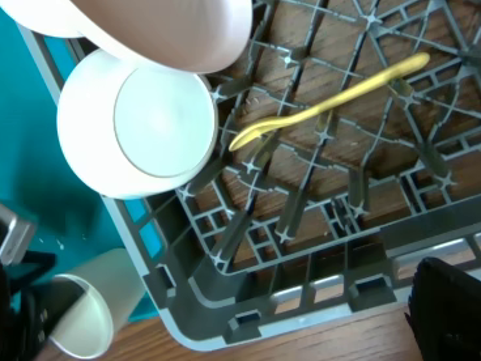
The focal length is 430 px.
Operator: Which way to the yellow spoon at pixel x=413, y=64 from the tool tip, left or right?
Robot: Right, judging by the image.
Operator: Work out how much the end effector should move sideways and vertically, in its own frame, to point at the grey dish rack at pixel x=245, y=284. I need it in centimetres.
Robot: To center the grey dish rack at pixel x=245, y=284 on the tool axis, the gripper moves 3.1 cm to the right and 20.8 cm down.
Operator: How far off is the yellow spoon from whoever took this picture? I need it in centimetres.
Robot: Close to 29.0 cm.
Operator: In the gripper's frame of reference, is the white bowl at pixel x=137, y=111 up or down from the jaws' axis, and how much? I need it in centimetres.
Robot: The TCP, moving up or down in gripper coordinates to center on the white bowl at pixel x=137, y=111, needs to go 3.7 cm down.
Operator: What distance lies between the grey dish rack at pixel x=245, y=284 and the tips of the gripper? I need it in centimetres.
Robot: My estimate: 29.3 cm.
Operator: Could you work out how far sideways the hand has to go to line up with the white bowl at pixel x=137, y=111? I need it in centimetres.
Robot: 4.7 cm to the left to line up with the white bowl at pixel x=137, y=111.
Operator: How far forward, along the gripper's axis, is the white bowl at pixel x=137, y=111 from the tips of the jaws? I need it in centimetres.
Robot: Roughly 18.2 cm ahead of the tips.
